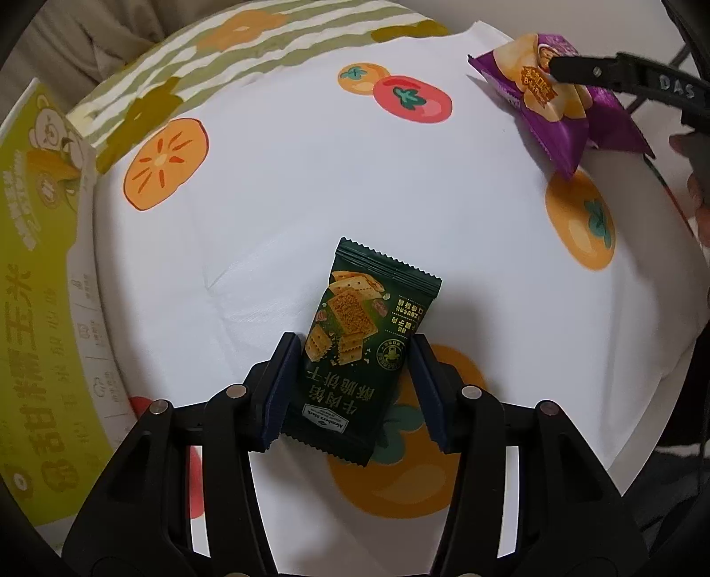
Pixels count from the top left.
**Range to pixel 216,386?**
10.9 centimetres

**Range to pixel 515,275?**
12.5 centimetres

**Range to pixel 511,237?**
13.1 centimetres

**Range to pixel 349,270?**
10.9 centimetres

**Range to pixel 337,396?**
9.9 centimetres

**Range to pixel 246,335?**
11.6 centimetres

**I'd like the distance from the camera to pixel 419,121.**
15.3 centimetres

